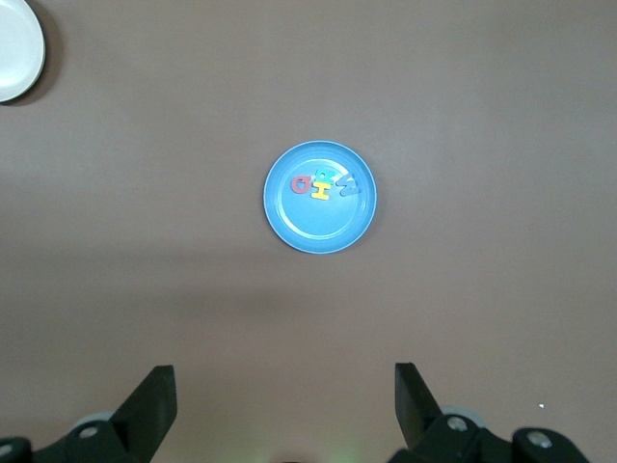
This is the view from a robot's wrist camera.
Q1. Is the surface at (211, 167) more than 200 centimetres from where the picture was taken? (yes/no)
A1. No

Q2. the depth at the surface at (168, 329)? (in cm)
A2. Approximately 70.9 centimetres.

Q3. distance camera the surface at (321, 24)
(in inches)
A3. About 25.5 inches from the camera.

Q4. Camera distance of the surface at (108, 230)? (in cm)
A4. 69.1 centimetres.

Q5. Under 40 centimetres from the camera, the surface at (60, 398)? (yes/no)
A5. No

